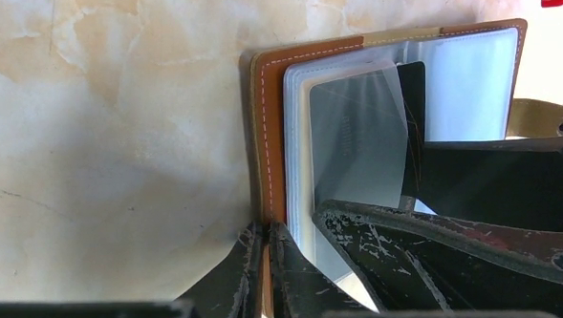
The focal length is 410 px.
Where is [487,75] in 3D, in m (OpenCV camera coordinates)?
(0.095, -0.038, 0.195)

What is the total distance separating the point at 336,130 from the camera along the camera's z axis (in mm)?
149

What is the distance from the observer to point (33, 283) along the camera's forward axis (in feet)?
0.340

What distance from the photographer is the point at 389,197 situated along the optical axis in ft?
0.569

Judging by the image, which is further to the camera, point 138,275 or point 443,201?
point 443,201

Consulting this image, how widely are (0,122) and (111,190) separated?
3.2cm

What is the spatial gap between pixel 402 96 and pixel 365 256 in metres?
0.067

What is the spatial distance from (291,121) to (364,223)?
0.134ft

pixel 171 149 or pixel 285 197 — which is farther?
pixel 285 197

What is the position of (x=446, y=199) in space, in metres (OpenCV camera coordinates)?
(0.069, 0.017, 0.175)

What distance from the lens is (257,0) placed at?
0.130 meters

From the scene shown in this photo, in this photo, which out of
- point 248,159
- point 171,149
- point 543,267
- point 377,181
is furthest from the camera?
point 377,181

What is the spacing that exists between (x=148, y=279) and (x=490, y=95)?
174 millimetres

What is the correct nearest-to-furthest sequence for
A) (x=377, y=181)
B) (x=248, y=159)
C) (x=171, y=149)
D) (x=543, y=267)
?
(x=543, y=267), (x=171, y=149), (x=248, y=159), (x=377, y=181)

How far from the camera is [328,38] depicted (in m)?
0.153

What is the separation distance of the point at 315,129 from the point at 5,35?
93 mm

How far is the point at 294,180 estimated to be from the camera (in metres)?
0.144

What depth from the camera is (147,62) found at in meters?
0.111

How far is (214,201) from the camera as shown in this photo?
0.447 ft

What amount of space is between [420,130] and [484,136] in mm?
51

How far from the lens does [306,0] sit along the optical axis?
14.2cm

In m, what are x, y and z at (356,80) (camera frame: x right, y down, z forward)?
(0.026, -0.028, 0.149)

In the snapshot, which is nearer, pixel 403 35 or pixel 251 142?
pixel 251 142
